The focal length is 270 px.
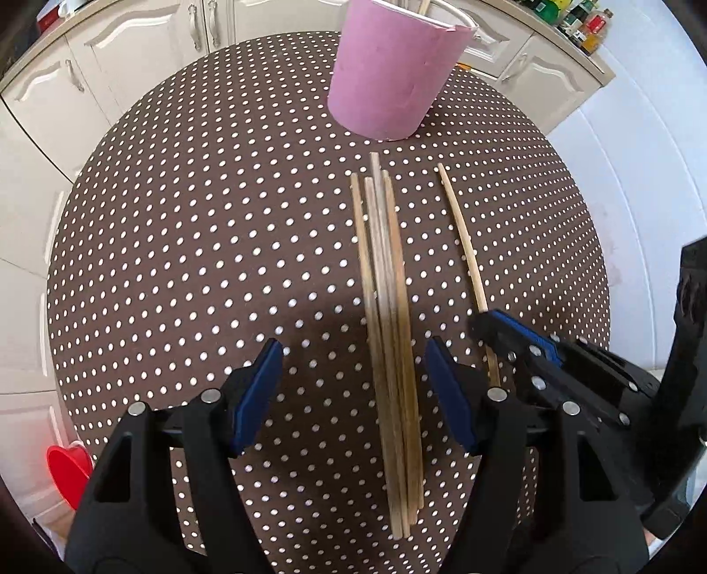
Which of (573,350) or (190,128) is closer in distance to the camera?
(573,350)

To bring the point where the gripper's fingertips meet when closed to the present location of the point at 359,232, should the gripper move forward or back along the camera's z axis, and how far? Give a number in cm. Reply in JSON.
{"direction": "forward", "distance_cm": 4.1}

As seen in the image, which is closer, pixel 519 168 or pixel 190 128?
pixel 190 128

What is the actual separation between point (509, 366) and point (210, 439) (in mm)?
195

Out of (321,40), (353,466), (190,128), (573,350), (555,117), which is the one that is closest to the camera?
(573,350)

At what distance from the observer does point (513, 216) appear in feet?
0.69

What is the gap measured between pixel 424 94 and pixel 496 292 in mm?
150

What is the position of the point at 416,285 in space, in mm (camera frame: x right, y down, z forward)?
(40, 7, 172)

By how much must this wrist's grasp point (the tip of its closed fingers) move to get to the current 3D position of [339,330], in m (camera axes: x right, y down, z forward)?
(-0.009, -0.002, 0.025)

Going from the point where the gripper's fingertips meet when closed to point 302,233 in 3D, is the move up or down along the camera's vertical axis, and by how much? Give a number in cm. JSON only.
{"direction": "up", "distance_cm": 5.9}

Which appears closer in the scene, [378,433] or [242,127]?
[378,433]

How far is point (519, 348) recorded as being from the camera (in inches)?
4.79

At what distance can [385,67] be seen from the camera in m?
0.13

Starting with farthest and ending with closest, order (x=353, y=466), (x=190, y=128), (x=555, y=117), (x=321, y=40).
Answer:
(x=555, y=117), (x=321, y=40), (x=190, y=128), (x=353, y=466)

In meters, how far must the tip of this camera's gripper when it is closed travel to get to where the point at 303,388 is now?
0.04

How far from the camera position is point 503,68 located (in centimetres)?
51.5

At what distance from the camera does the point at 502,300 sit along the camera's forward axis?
0.610 feet

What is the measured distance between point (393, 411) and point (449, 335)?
61mm

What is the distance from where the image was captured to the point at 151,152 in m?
0.15

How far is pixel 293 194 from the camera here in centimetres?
16.9

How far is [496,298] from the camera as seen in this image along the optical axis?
0.607ft

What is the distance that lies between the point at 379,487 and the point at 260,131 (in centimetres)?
26.2

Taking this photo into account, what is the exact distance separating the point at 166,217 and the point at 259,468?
17.0 cm

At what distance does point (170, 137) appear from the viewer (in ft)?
0.52

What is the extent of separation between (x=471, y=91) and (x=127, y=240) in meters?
0.37

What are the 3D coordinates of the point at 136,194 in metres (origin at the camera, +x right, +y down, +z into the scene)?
(-0.157, -0.057, 0.144)

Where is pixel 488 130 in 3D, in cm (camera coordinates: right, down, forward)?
(13.9, -14.9, 23.0)
